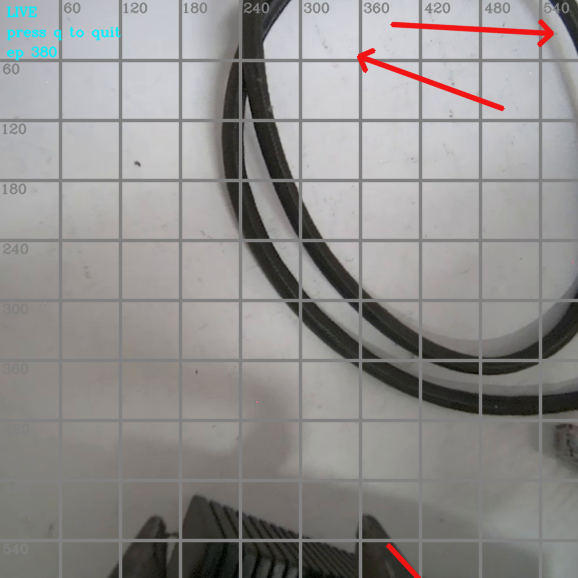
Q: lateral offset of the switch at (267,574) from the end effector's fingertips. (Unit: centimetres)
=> right: 0.2
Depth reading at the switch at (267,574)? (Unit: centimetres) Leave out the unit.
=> 8.9
